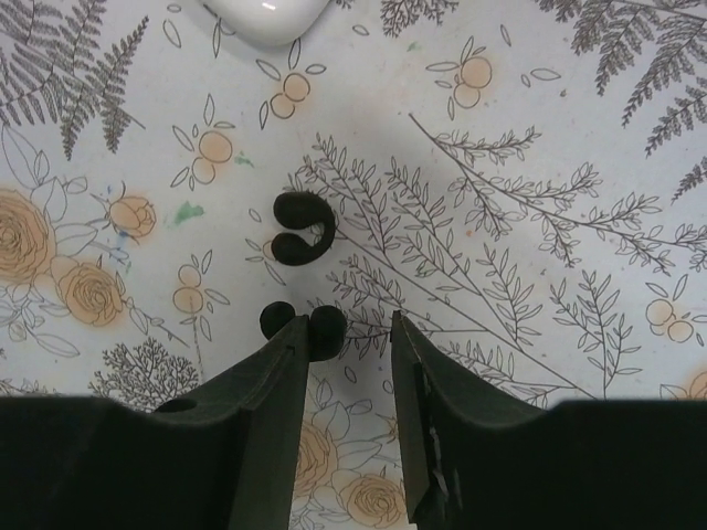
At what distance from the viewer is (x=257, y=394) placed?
3.21 inches

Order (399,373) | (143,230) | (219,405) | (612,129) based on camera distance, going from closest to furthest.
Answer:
(219,405), (399,373), (612,129), (143,230)

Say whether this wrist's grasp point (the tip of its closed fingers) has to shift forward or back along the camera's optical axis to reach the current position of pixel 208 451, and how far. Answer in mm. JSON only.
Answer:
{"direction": "back", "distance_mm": 100}

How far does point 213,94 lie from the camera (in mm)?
154

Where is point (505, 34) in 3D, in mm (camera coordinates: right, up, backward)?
(49, 76, -139)

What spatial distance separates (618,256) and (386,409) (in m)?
0.102

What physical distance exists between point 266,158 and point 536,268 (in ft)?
0.343

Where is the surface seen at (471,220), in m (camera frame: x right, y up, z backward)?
(0.041, 0.017, -0.153)

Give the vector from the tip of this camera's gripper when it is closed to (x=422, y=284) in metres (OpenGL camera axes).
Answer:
(0.027, 0.014, -0.011)

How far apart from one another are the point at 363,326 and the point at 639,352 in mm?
101

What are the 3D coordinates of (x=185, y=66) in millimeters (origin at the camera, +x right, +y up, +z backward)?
(-60, 72, -153)

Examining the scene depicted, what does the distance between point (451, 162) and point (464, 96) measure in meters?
0.022

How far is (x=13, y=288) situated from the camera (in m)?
0.182

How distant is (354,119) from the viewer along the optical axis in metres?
0.150

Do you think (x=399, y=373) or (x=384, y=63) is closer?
(x=399, y=373)

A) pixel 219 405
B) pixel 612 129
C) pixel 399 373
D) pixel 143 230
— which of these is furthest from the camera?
pixel 143 230

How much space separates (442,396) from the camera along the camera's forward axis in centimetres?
7.9

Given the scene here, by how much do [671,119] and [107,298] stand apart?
0.709 feet

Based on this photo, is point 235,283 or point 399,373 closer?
point 399,373

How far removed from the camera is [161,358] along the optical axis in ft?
0.593

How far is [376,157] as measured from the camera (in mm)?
152

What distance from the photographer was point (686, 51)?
0.134 meters

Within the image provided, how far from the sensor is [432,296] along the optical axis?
0.527 feet

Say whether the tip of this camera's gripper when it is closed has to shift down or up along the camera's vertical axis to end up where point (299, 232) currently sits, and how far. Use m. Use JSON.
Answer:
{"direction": "up", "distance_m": 0.033}

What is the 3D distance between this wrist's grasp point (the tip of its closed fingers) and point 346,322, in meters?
0.016

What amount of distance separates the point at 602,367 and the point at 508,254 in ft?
0.182

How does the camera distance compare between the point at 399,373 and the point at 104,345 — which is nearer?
the point at 399,373
